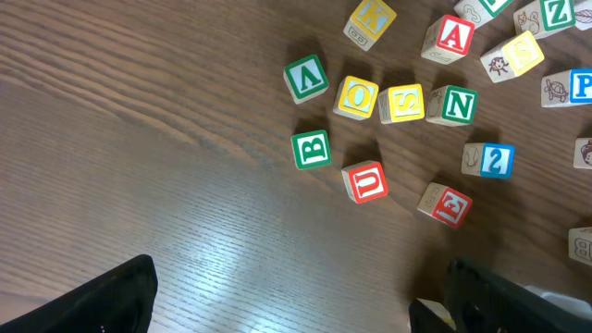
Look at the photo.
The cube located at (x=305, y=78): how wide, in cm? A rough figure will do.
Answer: 3 centimetres wide.
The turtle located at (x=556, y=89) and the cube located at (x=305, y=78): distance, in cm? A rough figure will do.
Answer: Approximately 24 centimetres.
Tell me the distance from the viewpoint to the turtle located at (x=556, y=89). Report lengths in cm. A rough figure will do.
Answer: I'd say 28 centimetres.
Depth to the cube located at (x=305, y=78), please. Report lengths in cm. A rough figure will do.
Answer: Close to 25 centimetres.
